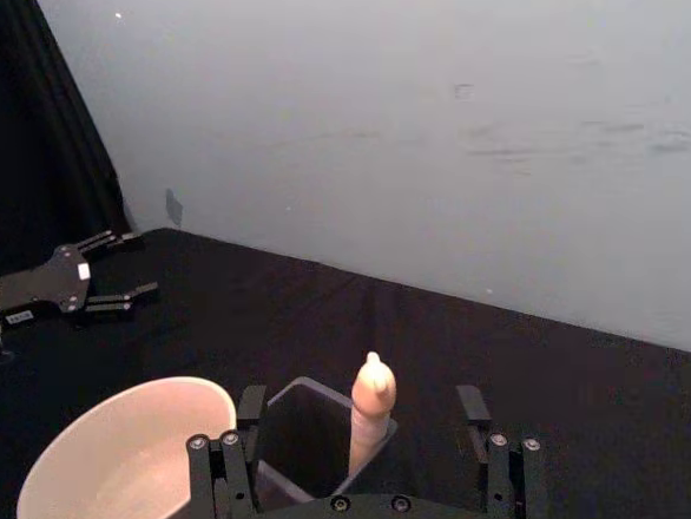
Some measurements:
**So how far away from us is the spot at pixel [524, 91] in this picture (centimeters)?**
37.1 cm

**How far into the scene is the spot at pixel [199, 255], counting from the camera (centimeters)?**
75.0 cm

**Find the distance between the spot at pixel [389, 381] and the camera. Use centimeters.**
17.5 cm

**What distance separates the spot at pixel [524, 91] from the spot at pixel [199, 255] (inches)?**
21.7 in

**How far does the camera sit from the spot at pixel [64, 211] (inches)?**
37.5 in

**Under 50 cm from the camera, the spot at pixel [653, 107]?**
yes

